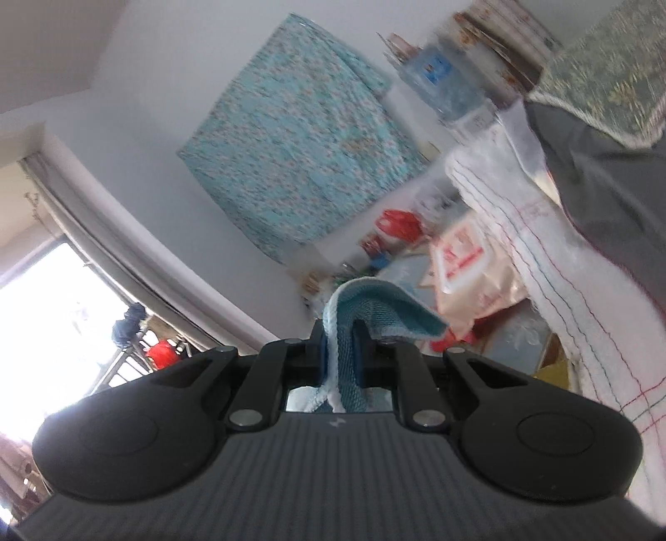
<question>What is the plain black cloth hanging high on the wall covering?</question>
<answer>That cloth is light blue and patterned, not plain black.</answer>
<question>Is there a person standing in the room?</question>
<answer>No, nobody can be seen in the room.</answer>
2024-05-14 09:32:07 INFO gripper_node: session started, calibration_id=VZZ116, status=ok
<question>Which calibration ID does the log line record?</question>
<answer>The log line records the calibration ID VZZ116.</answer>
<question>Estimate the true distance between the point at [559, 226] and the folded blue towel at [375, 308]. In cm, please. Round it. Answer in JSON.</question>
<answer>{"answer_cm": 23}</answer>
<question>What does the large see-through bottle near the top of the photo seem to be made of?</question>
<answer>Clear plastic</answer>
